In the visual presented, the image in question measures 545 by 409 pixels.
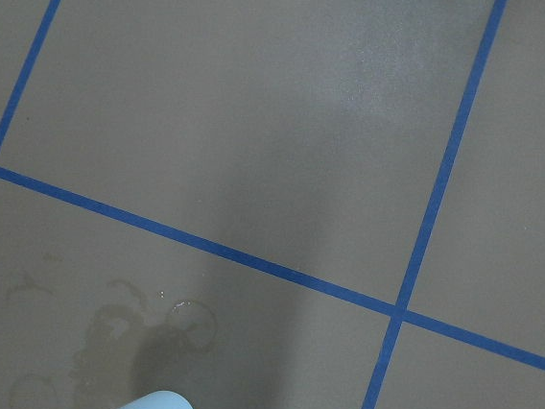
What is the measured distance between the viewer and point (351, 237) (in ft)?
1.26

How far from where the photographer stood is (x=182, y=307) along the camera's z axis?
39.0cm

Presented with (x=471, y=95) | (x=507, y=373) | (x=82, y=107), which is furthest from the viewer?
(x=82, y=107)

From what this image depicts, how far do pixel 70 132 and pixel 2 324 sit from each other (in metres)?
0.18

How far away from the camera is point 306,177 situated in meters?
0.39

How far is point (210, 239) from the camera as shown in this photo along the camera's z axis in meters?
0.39

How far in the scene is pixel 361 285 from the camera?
0.38 meters

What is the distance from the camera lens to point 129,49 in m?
0.42

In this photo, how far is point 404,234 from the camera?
379 millimetres

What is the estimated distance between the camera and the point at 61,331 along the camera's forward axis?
397 mm

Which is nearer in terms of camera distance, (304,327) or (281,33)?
(304,327)

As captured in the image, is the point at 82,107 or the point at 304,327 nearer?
the point at 304,327

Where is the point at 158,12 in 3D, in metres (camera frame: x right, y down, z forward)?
(-0.107, -0.181, 0.418)

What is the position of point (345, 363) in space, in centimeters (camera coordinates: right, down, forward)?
(6.2, 13.5, 37.4)

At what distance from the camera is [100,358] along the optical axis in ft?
1.28

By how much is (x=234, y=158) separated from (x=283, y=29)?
128 millimetres

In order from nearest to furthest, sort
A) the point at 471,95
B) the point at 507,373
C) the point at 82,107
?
1. the point at 507,373
2. the point at 471,95
3. the point at 82,107

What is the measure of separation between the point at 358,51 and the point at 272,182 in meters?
0.14

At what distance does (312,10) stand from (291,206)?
0.598ft

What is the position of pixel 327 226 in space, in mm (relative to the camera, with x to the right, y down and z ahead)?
(48, 19, 386)

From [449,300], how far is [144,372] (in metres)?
0.27

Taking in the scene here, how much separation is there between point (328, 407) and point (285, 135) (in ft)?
0.78
